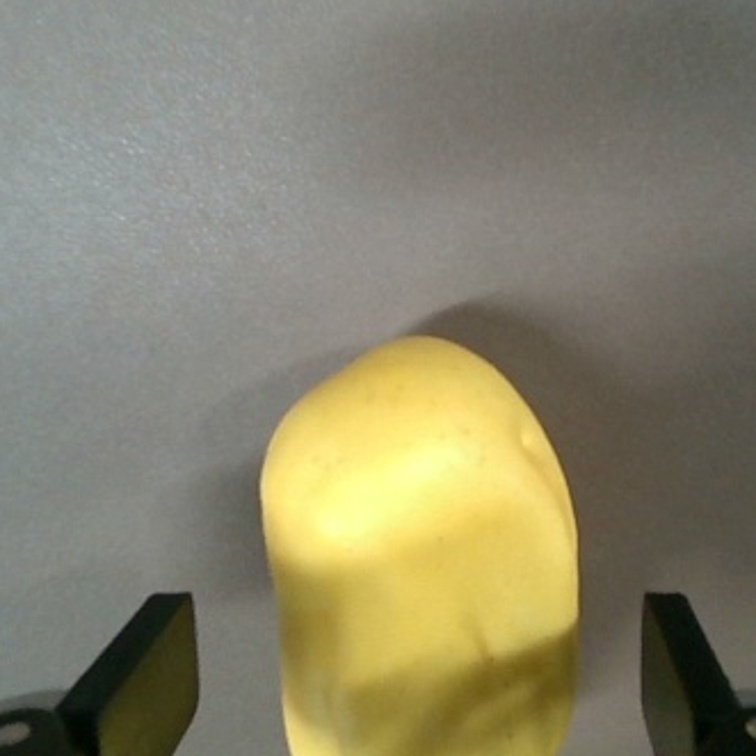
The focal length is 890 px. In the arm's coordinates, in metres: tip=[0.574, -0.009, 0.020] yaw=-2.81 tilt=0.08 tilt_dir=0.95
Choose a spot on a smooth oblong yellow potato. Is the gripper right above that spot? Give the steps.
Smooth oblong yellow potato: at (414, 494)
Going straight down, the gripper lands at: (419, 661)
Gap right in the image ≈ 0.004 m
Gap up in the image ≈ 0.041 m
Image right, in the arm's axes = (cos(yaw), sin(yaw)) = (cos(-2.81), sin(-2.81)) = (-0.946, -0.326)
Image up, in the arm's axes = (-sin(yaw), cos(yaw)) = (0.326, -0.946)
Move = gap right × image right + gap up × image up = 0.004 × (-0.946, -0.326) + 0.041 × (0.326, -0.946) = (0.010, -0.040) m
New position = tip + move = (0.574, -0.009) + (0.010, -0.040) = (0.584, -0.049) m
Length of the move = √(0.010² + (-0.040)²) = 0.041 m
Lined up (within 0.02 m)? 0.041 ≥ 0.02, so no
